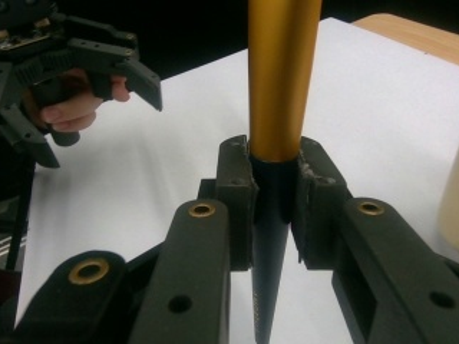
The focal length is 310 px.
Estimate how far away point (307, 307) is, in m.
0.20
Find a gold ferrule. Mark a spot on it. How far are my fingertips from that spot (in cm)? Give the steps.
Where the fingertips would meet: pixel (269, 195), depth ≈ 11.2 cm
Gold ferrule: pixel (284, 19), depth ≈ 6.9 cm
Forward = object depth - fingertip depth = 6.9 - 11.2 = -4.3 cm
Right of the fingertips ≈ 0.0 cm
Down from the fingertips ≈ -4.3 cm
Total distance = sqrt(forward^2 + right^2 + down^2) = sqrt((-4.3)^2 + 0.0^2 + (-4.3)^2) = 6.1 cm
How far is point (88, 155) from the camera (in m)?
0.38
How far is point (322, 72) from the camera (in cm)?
40.8
